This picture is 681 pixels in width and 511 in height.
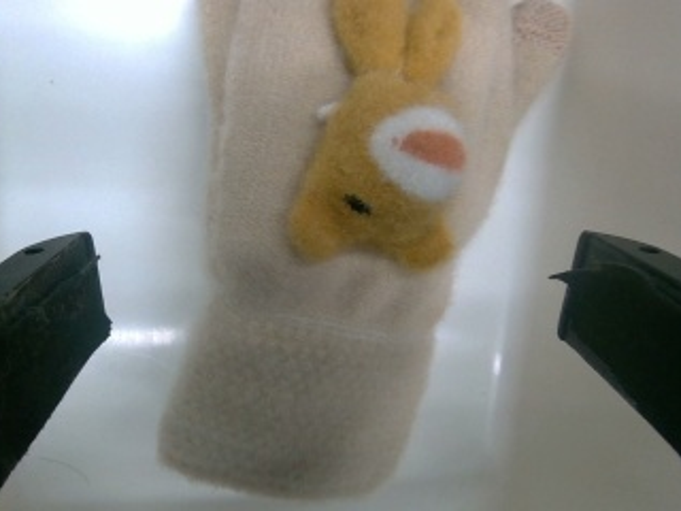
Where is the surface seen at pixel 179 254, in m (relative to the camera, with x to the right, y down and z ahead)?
(-0.052, 0.000, 0.145)

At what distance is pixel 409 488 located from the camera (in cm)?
18.4

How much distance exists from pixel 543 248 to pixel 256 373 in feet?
0.39

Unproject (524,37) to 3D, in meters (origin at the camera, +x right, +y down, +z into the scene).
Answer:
(0.059, -0.071, 0.154)

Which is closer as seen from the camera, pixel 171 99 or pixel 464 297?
pixel 171 99

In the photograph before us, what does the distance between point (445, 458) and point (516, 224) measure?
95 millimetres

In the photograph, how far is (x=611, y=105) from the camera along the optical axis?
177 mm

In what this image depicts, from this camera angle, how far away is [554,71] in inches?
6.62

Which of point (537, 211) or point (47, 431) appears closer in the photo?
point (47, 431)

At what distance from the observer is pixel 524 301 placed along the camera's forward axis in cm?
18.2

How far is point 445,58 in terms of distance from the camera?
13.5 cm

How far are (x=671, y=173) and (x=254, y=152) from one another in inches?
6.05

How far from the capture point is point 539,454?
0.639ft

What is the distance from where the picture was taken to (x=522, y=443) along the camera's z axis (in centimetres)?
19.2

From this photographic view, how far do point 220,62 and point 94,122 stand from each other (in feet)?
0.14

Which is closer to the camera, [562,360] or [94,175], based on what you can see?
[94,175]

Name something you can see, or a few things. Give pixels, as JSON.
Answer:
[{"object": "cream knitted glove", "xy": [318, 392]}]

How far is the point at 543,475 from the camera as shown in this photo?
0.20m
